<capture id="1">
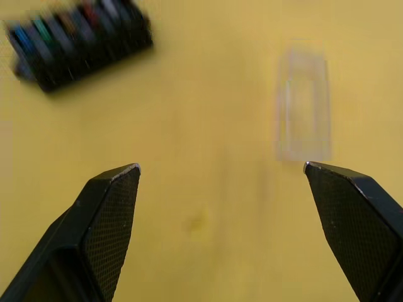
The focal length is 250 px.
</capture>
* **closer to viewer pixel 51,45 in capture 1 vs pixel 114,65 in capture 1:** pixel 51,45 in capture 1
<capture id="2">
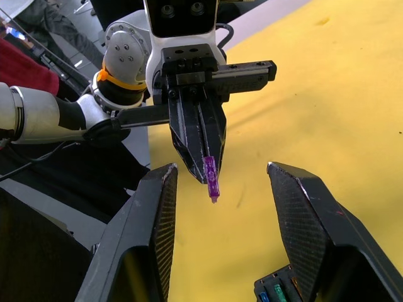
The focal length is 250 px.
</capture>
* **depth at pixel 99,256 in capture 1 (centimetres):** 6.3
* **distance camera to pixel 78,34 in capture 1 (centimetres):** 17.0
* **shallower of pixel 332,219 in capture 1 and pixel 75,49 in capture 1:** pixel 332,219 in capture 1
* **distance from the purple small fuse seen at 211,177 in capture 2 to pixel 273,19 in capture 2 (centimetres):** 46.1
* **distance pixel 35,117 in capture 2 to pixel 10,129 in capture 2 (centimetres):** 2.6
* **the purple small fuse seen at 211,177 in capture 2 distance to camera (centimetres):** 12.3
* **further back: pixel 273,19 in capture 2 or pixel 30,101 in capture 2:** pixel 273,19 in capture 2
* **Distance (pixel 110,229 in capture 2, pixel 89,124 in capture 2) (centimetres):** 30.6
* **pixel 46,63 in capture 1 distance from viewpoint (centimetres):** 16.4
